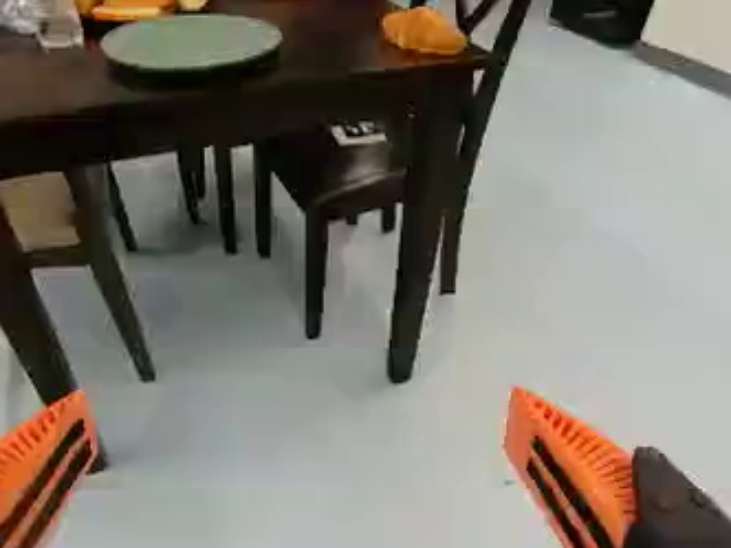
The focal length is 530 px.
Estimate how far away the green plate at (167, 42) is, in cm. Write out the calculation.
True size: about 24.0 cm
Edges: (102, 42), (280, 42)
Size in the image = 280 - 102 = 178 px
Distance = focal length * true size / size in the image = 530 * 24.0 / 178 = 71.5 cm
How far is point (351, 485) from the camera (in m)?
0.99
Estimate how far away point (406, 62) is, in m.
0.72
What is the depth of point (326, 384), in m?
1.18
